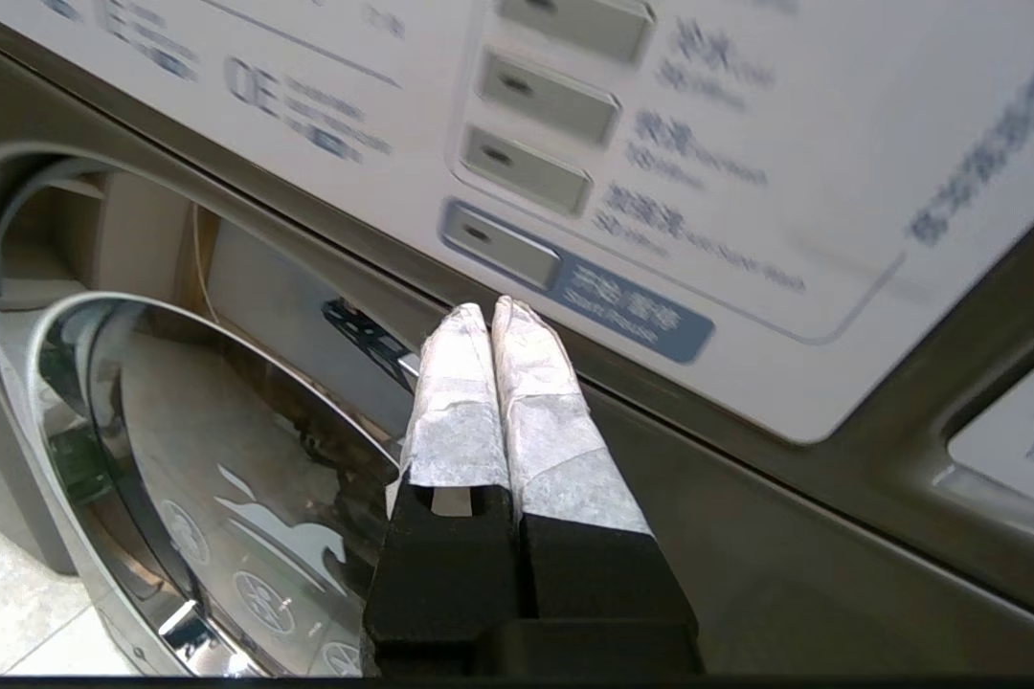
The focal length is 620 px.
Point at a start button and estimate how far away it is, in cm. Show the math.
Pixel: (500, 254)
Edges: (445, 220), (556, 275)
Size in pixels = √((556 - 445)² + (275 - 220)²) = 124 px
Actual size ≈ 3.0 cm
Distance from the camera = focal length × actual size / size in pixels = 620 × 3.0 / 124 = 15.0 cm
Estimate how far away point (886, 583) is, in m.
0.148
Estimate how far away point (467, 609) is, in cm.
6.8
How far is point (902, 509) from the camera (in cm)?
13.5
